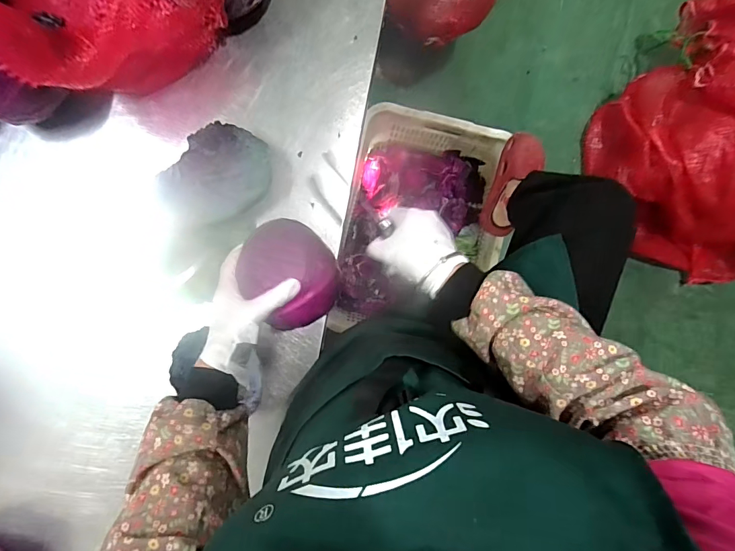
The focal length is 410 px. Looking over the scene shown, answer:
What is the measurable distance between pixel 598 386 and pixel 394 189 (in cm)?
92.3

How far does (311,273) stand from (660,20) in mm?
1690

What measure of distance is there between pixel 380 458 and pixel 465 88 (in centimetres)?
133.2

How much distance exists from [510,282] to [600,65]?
1394 mm

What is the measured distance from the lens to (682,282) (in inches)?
55.60

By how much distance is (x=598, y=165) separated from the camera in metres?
1.351

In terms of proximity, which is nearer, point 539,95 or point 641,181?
point 641,181

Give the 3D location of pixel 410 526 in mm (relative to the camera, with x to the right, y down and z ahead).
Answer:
(23, 135, 223)

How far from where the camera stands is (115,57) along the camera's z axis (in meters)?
0.482

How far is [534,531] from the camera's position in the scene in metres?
0.207

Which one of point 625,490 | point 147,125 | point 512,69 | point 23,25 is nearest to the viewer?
point 625,490

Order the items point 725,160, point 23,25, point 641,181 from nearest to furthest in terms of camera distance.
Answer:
point 23,25 < point 725,160 < point 641,181

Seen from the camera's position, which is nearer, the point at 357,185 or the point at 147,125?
the point at 147,125

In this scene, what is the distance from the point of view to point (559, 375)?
37.6cm

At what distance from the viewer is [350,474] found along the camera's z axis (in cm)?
25.8

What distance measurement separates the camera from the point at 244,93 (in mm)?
606

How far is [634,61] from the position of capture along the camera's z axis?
1414 mm

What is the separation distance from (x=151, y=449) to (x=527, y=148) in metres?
1.025

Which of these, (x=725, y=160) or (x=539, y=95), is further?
(x=539, y=95)

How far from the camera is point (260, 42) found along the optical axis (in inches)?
23.78

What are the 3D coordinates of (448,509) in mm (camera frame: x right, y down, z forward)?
(44, 127, 226)

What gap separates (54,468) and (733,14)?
1817mm

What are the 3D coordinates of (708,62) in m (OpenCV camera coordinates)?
(0.897, -0.561, 1.093)
